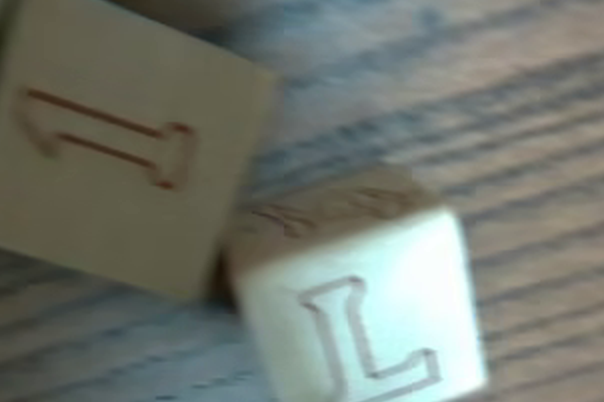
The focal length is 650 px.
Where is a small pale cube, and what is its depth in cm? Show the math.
Pixel: (349, 263)
Opposite edges: (254, 336), (466, 266)
Apparent size = sqrt((466 - 254)^2 + (336 - 266)^2) = 223 px
True size: about 3.0 cm
Distance = focal length * true size / apparent size = 650 * 3.0 / 223 = 8.7 cm
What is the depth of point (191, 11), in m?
0.097
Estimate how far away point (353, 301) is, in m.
0.087
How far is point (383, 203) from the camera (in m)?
0.092
